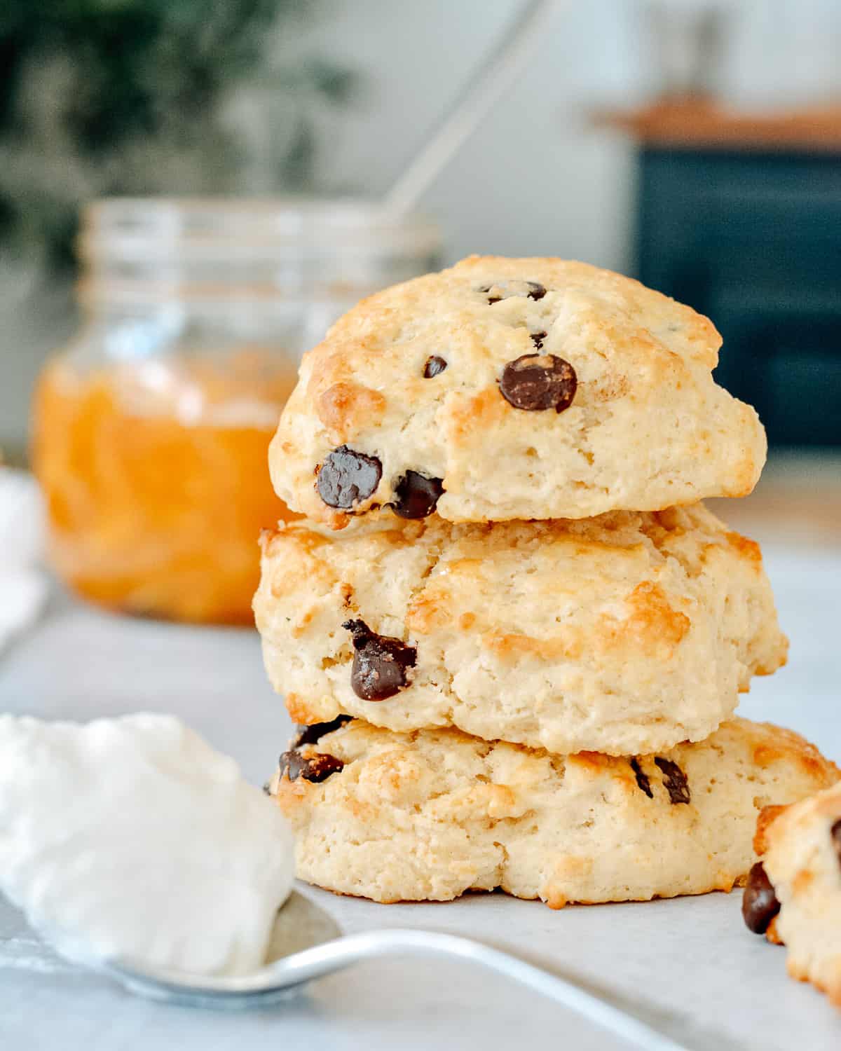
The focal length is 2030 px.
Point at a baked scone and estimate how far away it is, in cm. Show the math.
Pixel: (534, 811)
Opposite edges: (290, 815), (837, 773)
Span in pixels = sqrt((837 - 290)**2 + (815 - 773)**2) = 549 px
Physical span ~ 7.3 cm
Depth = focal length * physical span / span in pixels = 2030 * 7.3 / 549 = 27.0 cm
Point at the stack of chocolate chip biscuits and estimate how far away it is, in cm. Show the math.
Pixel: (523, 599)
Opposite edges: (486, 258), (554, 904)
Span in pixels = sqrt((554 - 486)**2 + (904 - 258)**2) = 650 px
Physical span ~ 8.6 cm
Depth = focal length * physical span / span in pixels = 2030 * 8.6 / 650 = 26.9 cm
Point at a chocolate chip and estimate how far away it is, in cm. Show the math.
Pixel: (378, 662)
Opposite edges: (361, 620), (391, 696)
Span in pixels = sqrt((391 - 361)**2 + (696 - 620)**2) = 82 px
Physical span ~ 1.1 cm
Depth = focal length * physical span / span in pixels = 2030 * 1.1 / 82 = 27.2 cm
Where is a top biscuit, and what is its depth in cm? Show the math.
Pixel: (513, 403)
Opposite edges: (282, 415), (748, 407)
Span in pixels = sqrt((748 - 282)**2 + (415 - 407)**2) = 466 px
Physical span ~ 6.1 cm
Depth = focal length * physical span / span in pixels = 2030 * 6.1 / 466 = 26.6 cm
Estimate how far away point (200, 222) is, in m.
0.435
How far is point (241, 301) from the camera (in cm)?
44.1
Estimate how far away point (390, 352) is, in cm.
27.0
